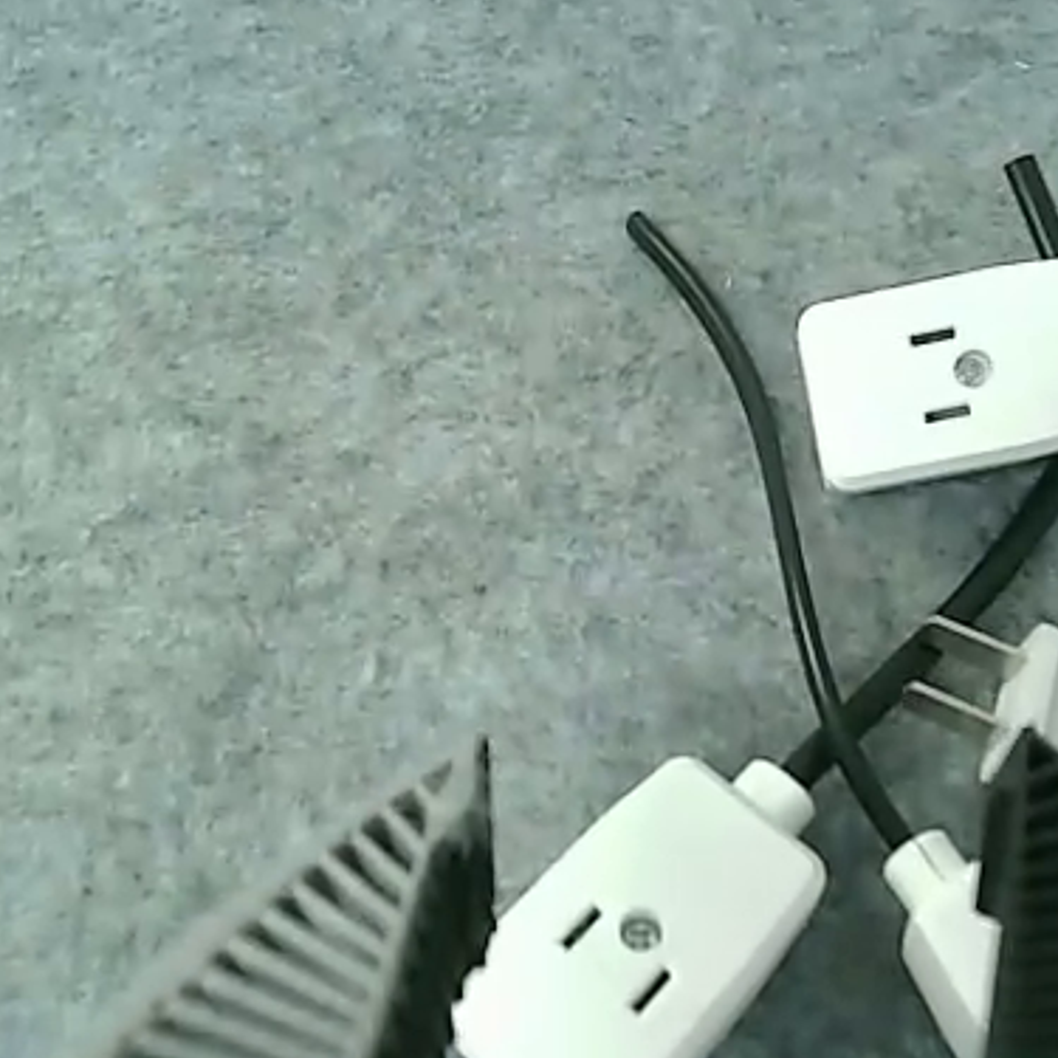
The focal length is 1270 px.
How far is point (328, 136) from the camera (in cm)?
26.3
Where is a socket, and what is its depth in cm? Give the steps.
Pixel: (639, 960)
Opposite edges: (553, 867), (738, 1019)
Size in pixels = √((738 - 553)² + (1019 - 867)²) = 239 px
True size ≈ 3.1 cm
Depth = focal length × true size / size in pixels = 1270 × 3.1 / 239 = 16.5 cm
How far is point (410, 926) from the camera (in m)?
0.096
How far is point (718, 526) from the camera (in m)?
0.214
